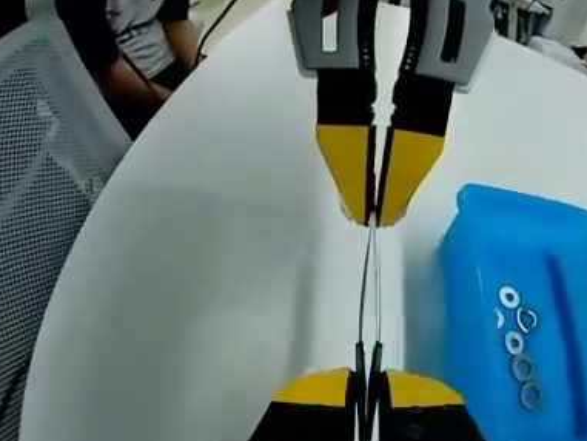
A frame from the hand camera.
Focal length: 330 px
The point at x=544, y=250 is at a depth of 19 centimeters.
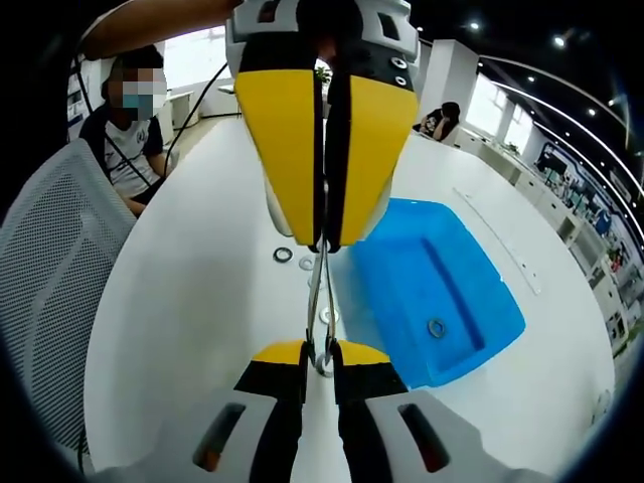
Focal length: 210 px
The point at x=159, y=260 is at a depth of 17 centimeters.
